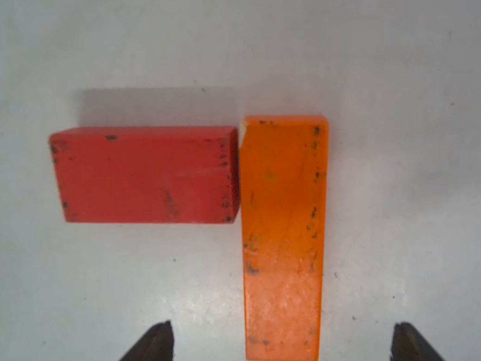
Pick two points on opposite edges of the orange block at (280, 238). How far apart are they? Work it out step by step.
Real size ≈ 2.7 cm
Opposite edges: (242, 237), (324, 240)
Apparent size = sqrt((324 - 242)^2 + (240 - 237)^2) = 82 px
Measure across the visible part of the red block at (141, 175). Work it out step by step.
Real size ≈ 6.0 cm
Opposite edges: (55, 175), (239, 175)
Apparent size = 239 - 55 = 184 px
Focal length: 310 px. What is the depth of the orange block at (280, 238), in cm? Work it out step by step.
Depth = focal length * real size / apparent size = 310 * 2.7 / 82 = 10.2 cm
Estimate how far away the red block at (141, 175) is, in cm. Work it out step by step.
Depth = focal length * real size / apparent size = 310 * 6.0 / 184 = 10.1 cm
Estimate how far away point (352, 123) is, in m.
0.110
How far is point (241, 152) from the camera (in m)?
0.098
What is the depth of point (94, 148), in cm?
10.0
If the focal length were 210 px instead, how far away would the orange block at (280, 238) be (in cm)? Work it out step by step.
Depth = focal length * real size / apparent size = 210 * 2.7 / 82 = 6.9 cm
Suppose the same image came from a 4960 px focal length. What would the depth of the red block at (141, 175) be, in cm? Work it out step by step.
Depth = focal length * real size / apparent size = 4960 * 6.0 / 184 = 161.7 cm
